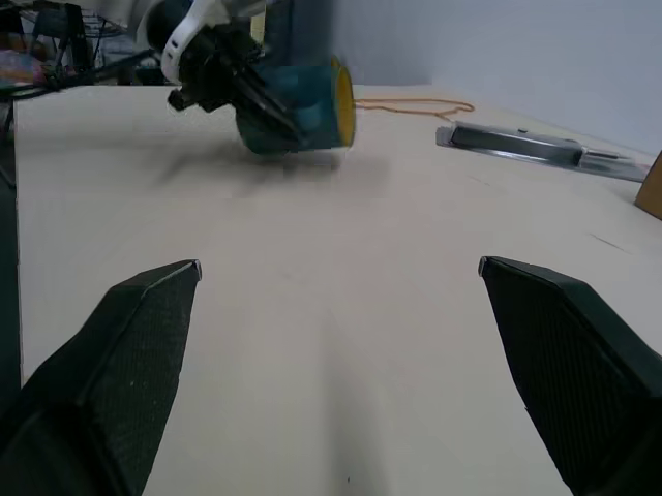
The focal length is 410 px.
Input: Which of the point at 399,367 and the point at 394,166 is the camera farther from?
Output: point at 394,166
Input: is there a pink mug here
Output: no
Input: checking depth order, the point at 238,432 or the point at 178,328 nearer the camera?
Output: point at 178,328
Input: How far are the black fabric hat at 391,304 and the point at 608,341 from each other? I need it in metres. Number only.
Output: not in frame
